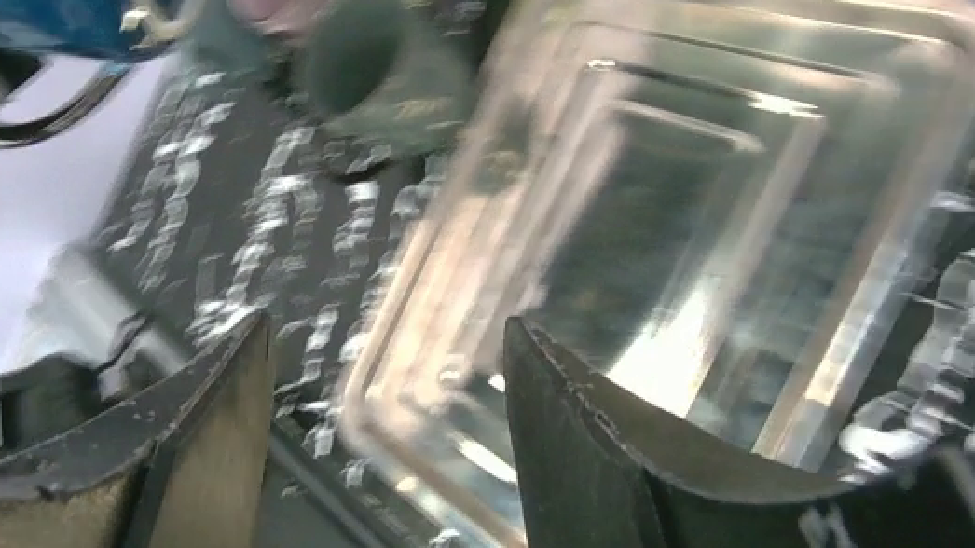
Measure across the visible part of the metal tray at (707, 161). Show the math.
True size ≈ 25.7 cm
Edge pixels: (451, 167), (873, 355)
Size in pixels = √((873 - 451)² + (355 - 167)²) = 462 px
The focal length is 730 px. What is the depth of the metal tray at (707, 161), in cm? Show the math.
Distance from the camera = focal length · true size / size in pixels = 730 · 25.7 / 462 = 40.6 cm
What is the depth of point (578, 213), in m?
0.42
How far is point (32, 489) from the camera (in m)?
0.06
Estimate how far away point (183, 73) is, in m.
0.72
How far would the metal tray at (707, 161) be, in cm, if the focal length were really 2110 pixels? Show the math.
Distance from the camera = focal length · true size / size in pixels = 2110 · 25.7 / 462 = 117.4 cm
